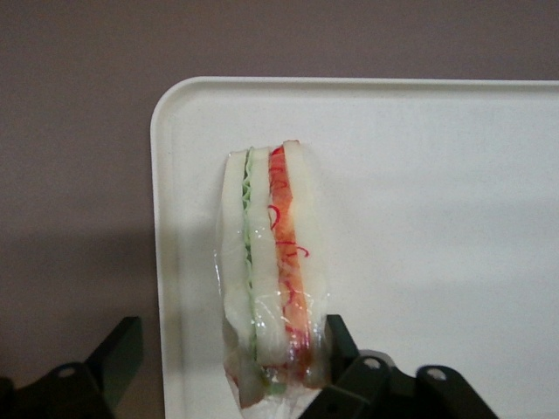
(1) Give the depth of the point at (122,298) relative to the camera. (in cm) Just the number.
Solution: 23.2
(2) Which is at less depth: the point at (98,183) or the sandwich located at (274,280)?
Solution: sandwich located at (274,280)
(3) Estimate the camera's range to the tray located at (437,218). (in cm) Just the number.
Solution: 24.1
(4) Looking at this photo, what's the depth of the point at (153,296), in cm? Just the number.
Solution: 23.4
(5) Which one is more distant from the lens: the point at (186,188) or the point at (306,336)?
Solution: point at (186,188)
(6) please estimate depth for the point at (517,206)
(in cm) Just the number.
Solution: 24.5
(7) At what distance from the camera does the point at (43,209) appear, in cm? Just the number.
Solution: 22.4
